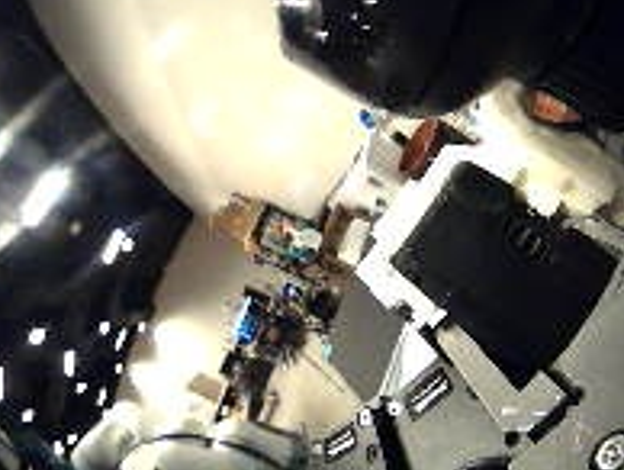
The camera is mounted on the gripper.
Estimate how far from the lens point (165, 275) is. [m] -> Approx. 5.59 metres.
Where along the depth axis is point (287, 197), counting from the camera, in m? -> Approx. 2.24 metres.
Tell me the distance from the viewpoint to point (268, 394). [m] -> Approx. 4.05 metres.
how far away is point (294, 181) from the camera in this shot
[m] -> Approx. 1.91 metres.
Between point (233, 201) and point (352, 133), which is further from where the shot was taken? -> Point (233, 201).
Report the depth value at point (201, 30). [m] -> Approx. 0.86 metres.
